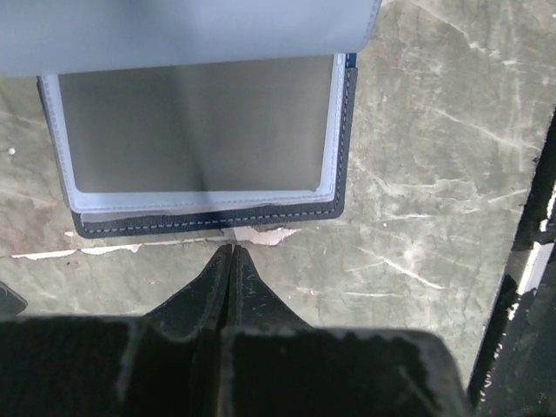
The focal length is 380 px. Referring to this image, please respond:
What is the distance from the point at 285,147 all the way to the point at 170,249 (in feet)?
0.21

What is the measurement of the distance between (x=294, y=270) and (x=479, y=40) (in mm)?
112

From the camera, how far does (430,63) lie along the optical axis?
13.8cm

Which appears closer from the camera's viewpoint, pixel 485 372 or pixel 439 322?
pixel 439 322

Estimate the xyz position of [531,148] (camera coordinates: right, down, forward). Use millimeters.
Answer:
(104, -25, 161)

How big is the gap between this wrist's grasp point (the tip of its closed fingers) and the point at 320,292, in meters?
0.05

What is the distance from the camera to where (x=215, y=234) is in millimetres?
152

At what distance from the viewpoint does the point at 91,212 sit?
12.6 cm

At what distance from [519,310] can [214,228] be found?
0.546 feet

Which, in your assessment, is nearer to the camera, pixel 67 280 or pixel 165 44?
pixel 165 44

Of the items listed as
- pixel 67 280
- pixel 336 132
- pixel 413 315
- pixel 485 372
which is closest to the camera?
pixel 336 132

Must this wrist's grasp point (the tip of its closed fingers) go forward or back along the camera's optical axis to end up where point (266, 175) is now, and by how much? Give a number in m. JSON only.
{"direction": "back", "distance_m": 0.020}

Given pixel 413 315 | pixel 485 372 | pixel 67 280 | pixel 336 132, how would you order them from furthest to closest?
1. pixel 485 372
2. pixel 413 315
3. pixel 67 280
4. pixel 336 132

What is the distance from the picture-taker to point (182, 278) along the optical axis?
0.523ft

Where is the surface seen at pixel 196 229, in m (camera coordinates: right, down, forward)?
(-0.032, 0.008, 0.143)

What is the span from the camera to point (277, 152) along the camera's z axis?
4.94 inches

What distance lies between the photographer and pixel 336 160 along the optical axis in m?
0.13

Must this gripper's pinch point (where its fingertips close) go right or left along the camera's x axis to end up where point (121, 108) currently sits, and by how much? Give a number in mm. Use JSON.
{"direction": "left", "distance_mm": 30}

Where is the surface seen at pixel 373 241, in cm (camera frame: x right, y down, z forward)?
(4.1, 1.4, 16.8)

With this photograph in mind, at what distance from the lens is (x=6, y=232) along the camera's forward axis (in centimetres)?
13.7

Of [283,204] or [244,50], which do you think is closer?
[244,50]

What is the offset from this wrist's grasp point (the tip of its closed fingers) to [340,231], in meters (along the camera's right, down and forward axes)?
(0.044, -0.009, 0.014)

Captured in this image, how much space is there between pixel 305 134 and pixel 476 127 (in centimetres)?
7.4

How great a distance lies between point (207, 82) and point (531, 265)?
0.18 meters

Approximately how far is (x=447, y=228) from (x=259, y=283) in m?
0.11

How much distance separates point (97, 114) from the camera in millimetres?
111

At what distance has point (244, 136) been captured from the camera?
0.396 ft
